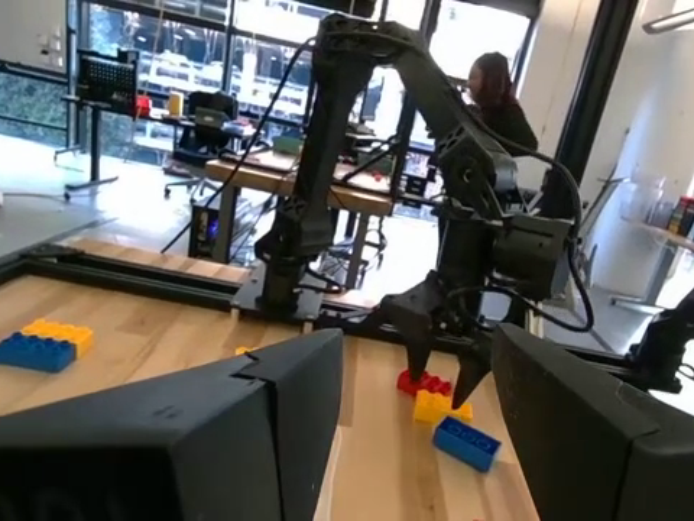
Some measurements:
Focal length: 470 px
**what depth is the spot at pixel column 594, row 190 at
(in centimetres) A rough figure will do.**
454 cm

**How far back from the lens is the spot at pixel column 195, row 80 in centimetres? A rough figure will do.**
424 cm

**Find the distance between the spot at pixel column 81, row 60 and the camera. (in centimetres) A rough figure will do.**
378 cm

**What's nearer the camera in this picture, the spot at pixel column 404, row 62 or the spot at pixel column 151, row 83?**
the spot at pixel column 404, row 62

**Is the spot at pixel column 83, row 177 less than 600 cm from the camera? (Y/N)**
Y

